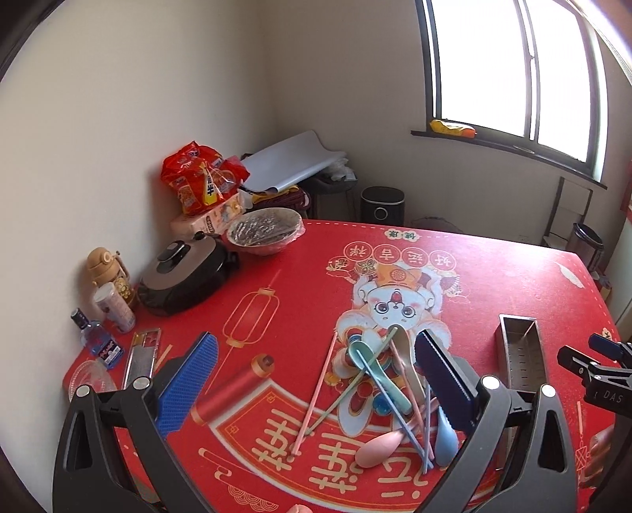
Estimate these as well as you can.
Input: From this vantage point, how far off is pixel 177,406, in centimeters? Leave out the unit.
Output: 7.2
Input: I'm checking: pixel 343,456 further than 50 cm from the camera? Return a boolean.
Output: false
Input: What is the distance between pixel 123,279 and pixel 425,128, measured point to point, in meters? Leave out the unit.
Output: 1.414
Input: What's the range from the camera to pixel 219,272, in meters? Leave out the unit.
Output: 0.540
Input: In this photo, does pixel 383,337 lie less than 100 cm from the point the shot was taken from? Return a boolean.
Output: true
